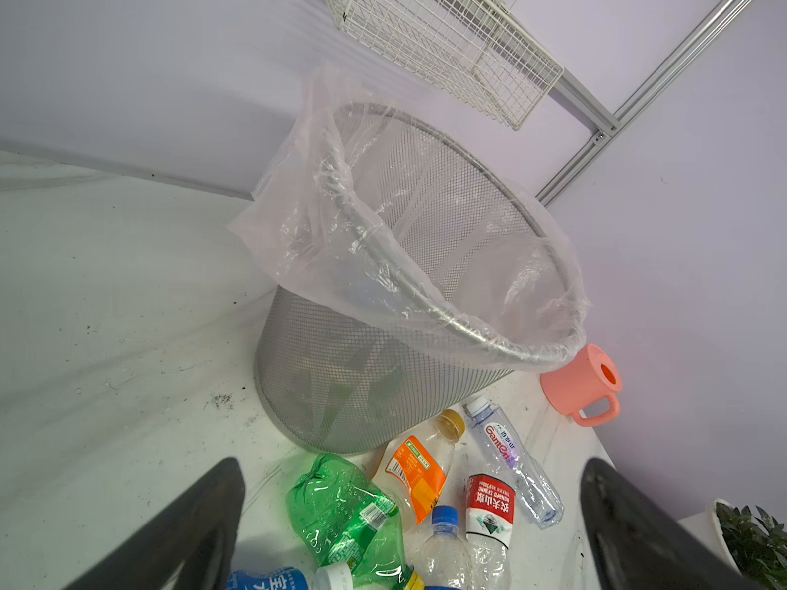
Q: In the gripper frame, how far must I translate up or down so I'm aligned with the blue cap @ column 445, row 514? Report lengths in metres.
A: down by 0.299 metres
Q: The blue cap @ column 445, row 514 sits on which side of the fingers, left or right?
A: right
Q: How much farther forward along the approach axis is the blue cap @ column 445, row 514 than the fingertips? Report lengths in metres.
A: 0.171 metres
